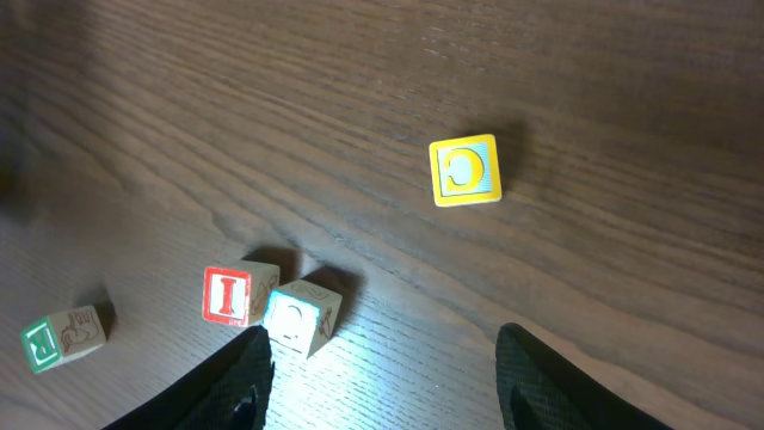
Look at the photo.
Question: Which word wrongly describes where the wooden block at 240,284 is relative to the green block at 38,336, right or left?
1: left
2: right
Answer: 1

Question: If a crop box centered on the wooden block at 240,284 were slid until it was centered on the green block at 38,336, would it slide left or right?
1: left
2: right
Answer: 1

